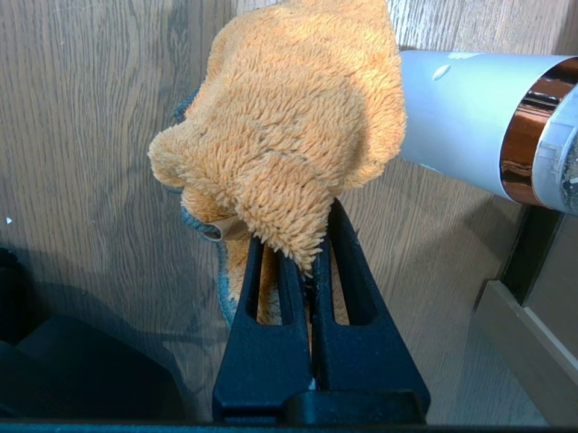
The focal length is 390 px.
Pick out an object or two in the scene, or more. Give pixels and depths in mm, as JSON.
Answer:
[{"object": "skirting board", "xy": [543, 354], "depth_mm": 384}, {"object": "handheld vacuum cleaner", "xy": [513, 150], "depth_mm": 181}]

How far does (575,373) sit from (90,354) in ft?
1.59

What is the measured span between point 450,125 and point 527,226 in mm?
283

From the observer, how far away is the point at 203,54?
358 millimetres

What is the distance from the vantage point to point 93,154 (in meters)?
0.40

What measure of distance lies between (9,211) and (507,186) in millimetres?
480

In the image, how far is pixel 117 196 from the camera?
414 mm

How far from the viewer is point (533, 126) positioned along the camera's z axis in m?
0.17

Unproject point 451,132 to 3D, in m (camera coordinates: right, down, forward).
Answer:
(0.086, -0.045, 0.210)

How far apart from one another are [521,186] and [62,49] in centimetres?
39.3

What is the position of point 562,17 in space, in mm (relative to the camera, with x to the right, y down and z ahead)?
(238, -174, 350)

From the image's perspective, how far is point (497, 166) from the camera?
191 mm

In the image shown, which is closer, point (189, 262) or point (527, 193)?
point (527, 193)

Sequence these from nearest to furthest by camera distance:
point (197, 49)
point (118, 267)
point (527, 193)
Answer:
point (527, 193) → point (197, 49) → point (118, 267)

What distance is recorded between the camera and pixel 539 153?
0.562ft

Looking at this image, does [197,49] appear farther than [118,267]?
No

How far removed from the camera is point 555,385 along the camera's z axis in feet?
1.23

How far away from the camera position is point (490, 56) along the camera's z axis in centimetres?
21.6
